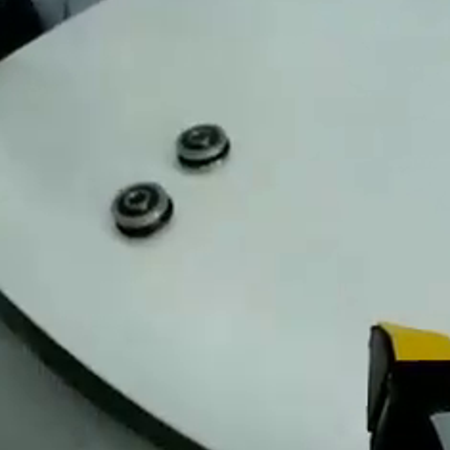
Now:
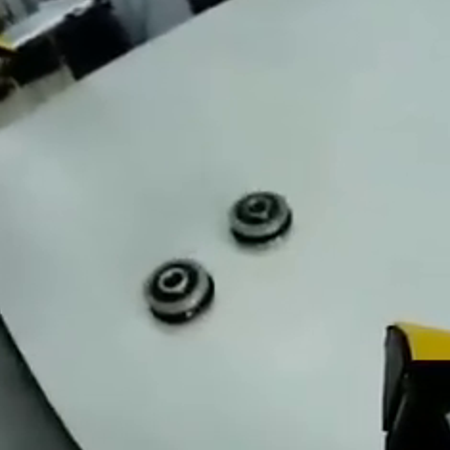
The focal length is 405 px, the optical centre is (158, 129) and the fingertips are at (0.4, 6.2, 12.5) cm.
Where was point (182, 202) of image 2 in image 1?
[130, 138]
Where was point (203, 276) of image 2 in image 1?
[163, 195]
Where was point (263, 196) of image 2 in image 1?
[204, 128]
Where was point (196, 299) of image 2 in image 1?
[157, 214]
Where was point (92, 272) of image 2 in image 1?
[56, 206]
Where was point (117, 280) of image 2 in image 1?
[81, 206]
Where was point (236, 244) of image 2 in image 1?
[183, 167]
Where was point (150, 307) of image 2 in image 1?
[116, 223]
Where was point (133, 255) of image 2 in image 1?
[91, 184]
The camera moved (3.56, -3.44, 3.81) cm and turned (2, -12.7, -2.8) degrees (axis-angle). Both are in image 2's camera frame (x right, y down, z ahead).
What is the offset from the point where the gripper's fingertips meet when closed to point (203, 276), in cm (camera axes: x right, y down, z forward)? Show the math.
Match in image 1: (163, 195)
Lens distortion: too large to triangulate
Depth ≈ 23.4 cm
Right of the camera ≈ 2.8 cm
Down from the camera ≈ 8.9 cm
From the fingertips = (right, down, depth) - fingertips = (2.8, 8.9, 23.4) - (0.4, 6.2, 12.5) = (2.4, 2.7, 10.9) cm
Would closing now pinch that exact spot? no
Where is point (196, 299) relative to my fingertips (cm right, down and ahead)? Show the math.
Match in image 1: (157, 214)
Lens distortion: too large to triangulate
Depth ≈ 22.2 cm
Right of the camera ≈ 2.2 cm
Down from the camera ≈ 9.9 cm
From the fingertips = (right, down, depth) - fingertips = (2.2, 9.9, 22.2) - (0.4, 6.2, 12.5) = (1.8, 3.7, 9.7) cm
Would closing now pinch that exact spot? no
